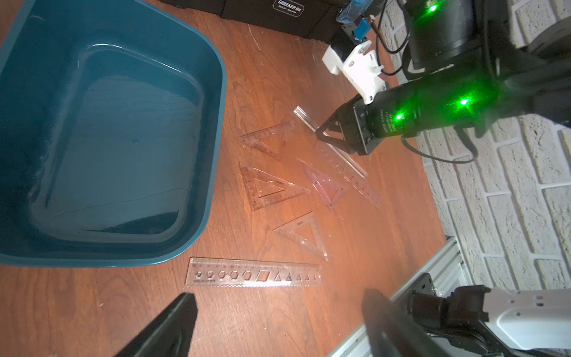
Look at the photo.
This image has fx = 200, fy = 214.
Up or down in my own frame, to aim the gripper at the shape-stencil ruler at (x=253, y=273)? Down.
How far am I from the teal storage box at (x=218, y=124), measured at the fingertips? 18.4 cm.
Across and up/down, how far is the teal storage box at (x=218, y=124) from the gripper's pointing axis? 7.1 cm to the left; 4.1 cm up.
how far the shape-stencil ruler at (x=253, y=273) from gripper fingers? 20.2 cm.
